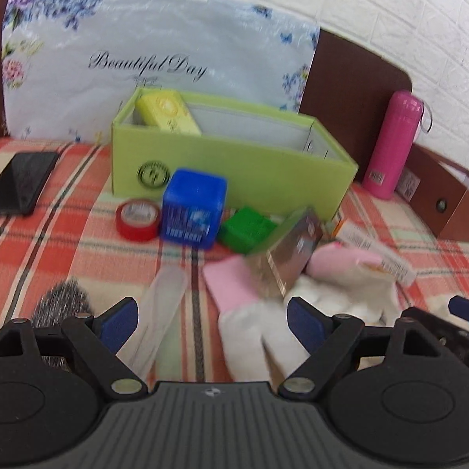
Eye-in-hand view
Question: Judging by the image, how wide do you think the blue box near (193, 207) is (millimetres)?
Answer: Approximately 53 millimetres.

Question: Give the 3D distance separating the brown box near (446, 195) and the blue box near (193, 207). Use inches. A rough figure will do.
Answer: It's about 17 inches.

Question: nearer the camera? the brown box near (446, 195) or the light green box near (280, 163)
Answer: Closer: the light green box

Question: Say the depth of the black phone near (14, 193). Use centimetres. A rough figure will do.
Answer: 28 centimetres.

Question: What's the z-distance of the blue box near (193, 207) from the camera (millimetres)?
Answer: Its depth is about 256 millimetres.

